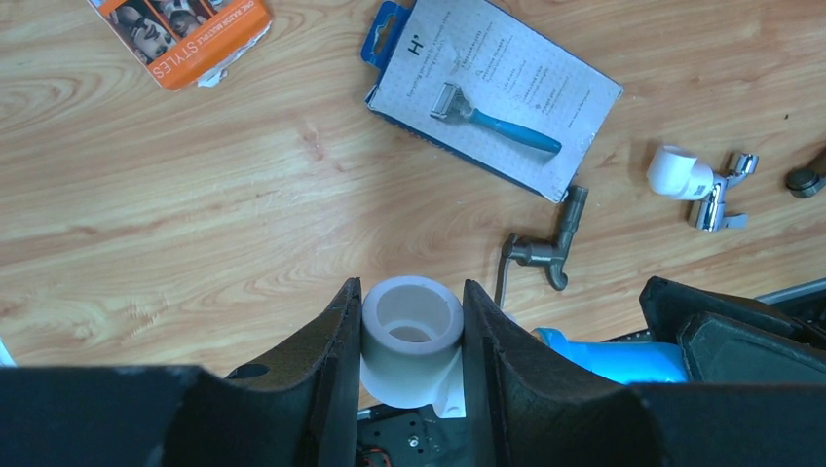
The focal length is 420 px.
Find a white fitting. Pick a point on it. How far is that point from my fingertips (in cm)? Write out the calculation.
Where the fingertips would meet: pixel (416, 286), depth ≈ 14.9 cm
White fitting: pixel (411, 308), depth ≈ 14.1 cm
Forward = object depth - fingertip depth = 14.1 - 14.9 = -0.8 cm
Right of the fingertips ≈ -0.2 cm
Down from the fingertips ≈ 0.6 cm
Straight-line distance = √(forward² + right² + down²) = √((-0.8)² + (-0.2)² + 0.6²) = 1.0 cm
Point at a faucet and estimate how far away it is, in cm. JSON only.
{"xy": [684, 179], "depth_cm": 38.5}
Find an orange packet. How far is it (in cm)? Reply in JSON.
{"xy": [187, 36], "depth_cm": 31.0}
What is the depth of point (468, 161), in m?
0.393
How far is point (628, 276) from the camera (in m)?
0.455
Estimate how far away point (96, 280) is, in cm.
37.7
